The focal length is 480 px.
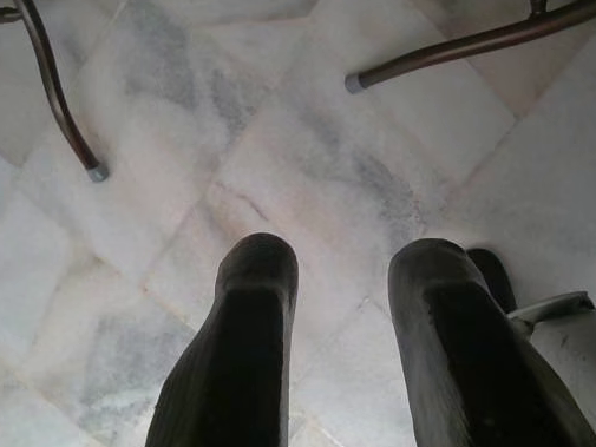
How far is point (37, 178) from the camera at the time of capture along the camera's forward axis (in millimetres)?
722

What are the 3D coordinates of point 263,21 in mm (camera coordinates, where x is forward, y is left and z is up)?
(645, 45, 267)

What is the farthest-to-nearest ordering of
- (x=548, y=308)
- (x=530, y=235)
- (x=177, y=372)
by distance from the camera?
(x=530, y=235)
(x=548, y=308)
(x=177, y=372)

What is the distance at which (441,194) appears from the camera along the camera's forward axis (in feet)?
1.975

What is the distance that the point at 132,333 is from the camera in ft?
2.269

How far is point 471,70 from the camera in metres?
0.593

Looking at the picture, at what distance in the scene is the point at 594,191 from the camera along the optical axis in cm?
56.6

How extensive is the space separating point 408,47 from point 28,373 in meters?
0.721

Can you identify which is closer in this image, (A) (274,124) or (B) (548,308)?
(B) (548,308)

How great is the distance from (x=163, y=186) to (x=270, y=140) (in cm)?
16.6

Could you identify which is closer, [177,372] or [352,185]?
[177,372]

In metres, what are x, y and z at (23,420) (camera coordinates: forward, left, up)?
(0.736, 0.423, -0.304)

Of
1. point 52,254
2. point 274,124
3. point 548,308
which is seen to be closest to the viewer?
point 548,308

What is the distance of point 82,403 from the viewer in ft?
2.336

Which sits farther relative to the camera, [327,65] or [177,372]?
[327,65]

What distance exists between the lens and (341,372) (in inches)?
24.83

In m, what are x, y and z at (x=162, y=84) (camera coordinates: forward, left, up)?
(0.676, 0.188, 0.193)

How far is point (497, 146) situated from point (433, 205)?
10.5 cm

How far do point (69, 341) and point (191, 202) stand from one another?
28.5cm

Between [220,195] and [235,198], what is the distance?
2.3 cm

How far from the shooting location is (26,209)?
72.7 centimetres

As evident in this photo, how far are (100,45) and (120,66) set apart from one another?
4.4cm

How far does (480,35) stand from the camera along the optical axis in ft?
1.605
